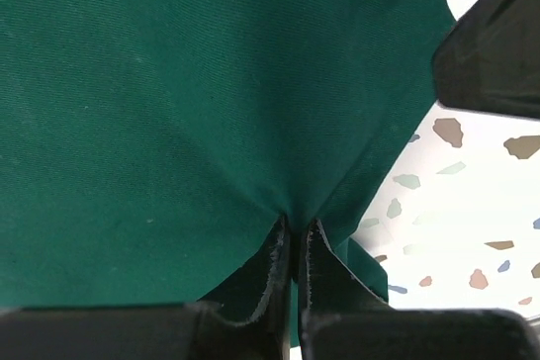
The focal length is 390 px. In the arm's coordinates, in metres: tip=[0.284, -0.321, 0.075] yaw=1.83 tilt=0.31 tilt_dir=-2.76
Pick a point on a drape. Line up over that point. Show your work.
Drape: at (198, 66)
Spot straight below the gripper: (302, 211)
Error right in the picture: about -0.030 m
Error up in the picture: about 0.061 m
Picture right, in the arm's axes = (cos(yaw), sin(yaw)) = (cos(1.83), sin(1.83)) = (-0.256, 0.967)
Picture up, in the arm's axes = (-sin(yaw), cos(yaw)) = (-0.967, -0.256)
Move = error right * picture right + error up * picture up = -0.030 * (-0.256, 0.967) + 0.061 * (-0.967, -0.256) = (-0.051, -0.045) m
New position = tip + move = (0.284, -0.321) + (-0.051, -0.045) = (0.233, -0.366) m
Length of the move = sqrt((-0.051)^2 + (-0.045)^2) = 0.068 m
Lined up already (within 0.02 m)? 0.068 >= 0.02, so no
